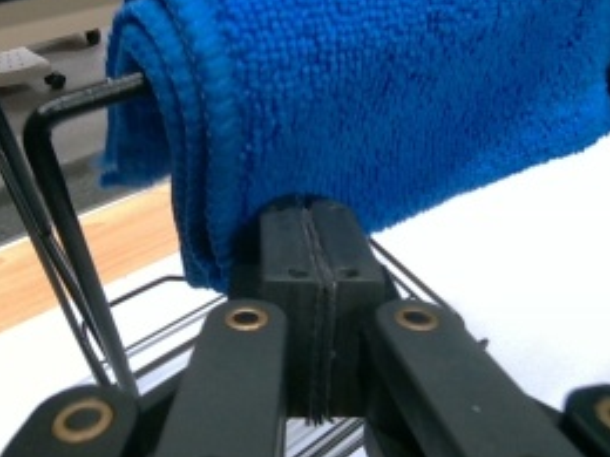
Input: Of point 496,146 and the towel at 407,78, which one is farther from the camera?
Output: point 496,146
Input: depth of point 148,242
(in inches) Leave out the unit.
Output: 16.7
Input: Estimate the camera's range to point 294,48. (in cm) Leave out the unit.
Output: 10.3
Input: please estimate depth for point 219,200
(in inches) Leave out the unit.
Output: 3.6
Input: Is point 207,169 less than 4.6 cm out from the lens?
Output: no
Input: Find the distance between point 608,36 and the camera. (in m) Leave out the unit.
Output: 0.155
